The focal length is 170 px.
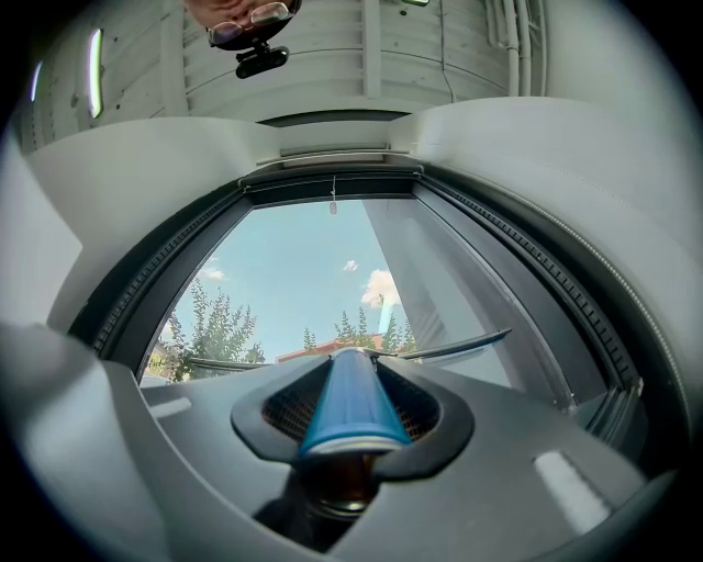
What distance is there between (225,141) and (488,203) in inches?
32.78

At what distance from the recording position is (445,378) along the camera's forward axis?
0.07 metres

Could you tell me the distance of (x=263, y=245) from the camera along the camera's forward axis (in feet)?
1.35

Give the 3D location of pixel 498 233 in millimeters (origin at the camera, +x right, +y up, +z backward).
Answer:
(272, 80, -257)

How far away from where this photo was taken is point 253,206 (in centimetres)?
57.1

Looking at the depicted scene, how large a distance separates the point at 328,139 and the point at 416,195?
87.9 centimetres

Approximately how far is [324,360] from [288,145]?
4.528 feet

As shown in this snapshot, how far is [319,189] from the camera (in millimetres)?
554

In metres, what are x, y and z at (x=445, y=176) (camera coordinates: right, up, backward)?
(0.286, 0.317, -0.450)

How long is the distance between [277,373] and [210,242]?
46.1cm

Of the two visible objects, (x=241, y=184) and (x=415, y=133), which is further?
(x=415, y=133)

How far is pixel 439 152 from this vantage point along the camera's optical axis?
490 millimetres

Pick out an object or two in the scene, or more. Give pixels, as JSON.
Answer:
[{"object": "blue handle", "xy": [348, 401]}]

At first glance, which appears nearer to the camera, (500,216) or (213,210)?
(500,216)

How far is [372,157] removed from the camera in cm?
109.2

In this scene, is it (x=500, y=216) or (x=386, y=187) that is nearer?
(x=500, y=216)

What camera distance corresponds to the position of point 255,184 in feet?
1.68

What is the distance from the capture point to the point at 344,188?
0.56 meters
